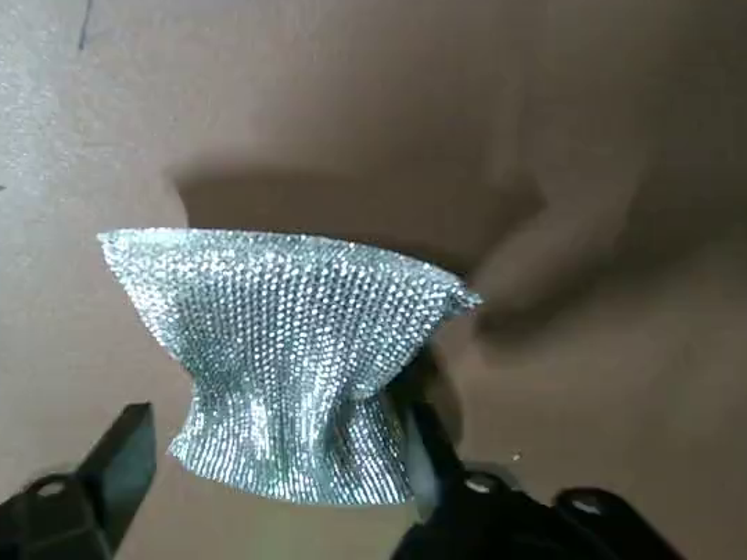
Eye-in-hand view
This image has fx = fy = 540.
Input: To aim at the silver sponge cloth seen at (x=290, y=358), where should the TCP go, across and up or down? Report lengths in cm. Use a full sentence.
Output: The alignment correction needed for the silver sponge cloth in the gripper's frame is 0 cm to the right and 2 cm up.
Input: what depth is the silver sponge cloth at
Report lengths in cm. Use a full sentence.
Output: The camera sees the silver sponge cloth at a depth of 15 cm.
